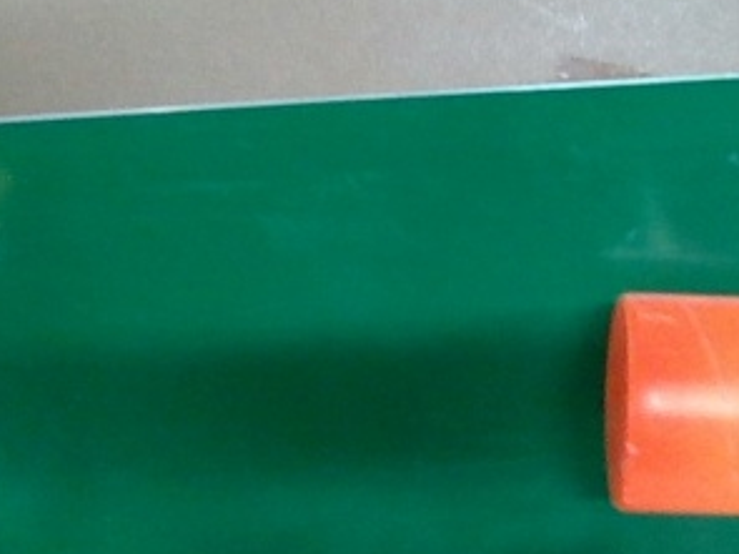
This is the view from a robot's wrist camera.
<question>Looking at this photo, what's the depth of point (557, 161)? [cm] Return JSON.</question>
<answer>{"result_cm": 21.4}</answer>
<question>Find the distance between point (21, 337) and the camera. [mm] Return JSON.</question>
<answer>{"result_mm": 236}</answer>
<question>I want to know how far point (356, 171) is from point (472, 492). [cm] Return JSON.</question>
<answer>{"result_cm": 7.8}</answer>
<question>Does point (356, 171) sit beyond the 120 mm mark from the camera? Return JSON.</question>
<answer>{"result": true}</answer>
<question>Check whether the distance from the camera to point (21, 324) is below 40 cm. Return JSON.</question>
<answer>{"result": true}</answer>
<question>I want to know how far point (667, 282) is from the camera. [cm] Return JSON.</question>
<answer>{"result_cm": 21.3}</answer>
